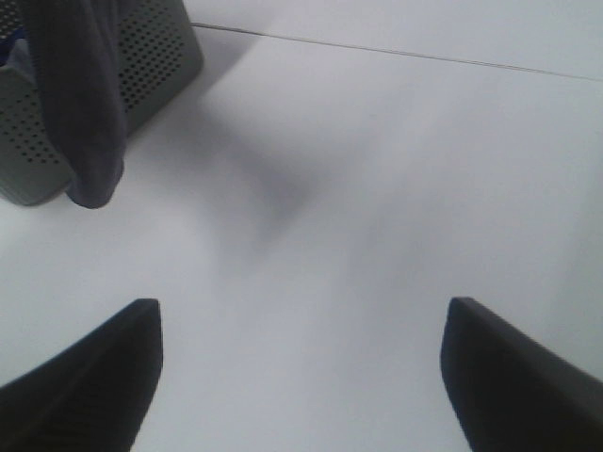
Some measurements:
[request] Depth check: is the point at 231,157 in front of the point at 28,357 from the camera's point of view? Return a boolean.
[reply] false
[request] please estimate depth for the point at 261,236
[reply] In camera coordinates, the point at 261,236 has a depth of 0.470 metres.
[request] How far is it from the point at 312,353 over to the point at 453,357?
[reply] In the real scene, the point at 312,353 and the point at 453,357 are separated by 0.286 metres, point to point.
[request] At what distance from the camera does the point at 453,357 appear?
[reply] Looking through the camera, the point at 453,357 is about 0.114 metres away.
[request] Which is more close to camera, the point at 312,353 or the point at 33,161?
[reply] Of the point at 312,353 and the point at 33,161, the lower depth value goes to the point at 312,353.
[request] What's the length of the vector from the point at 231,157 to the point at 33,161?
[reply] In the real scene, the point at 231,157 and the point at 33,161 are separated by 0.223 metres, point to point.
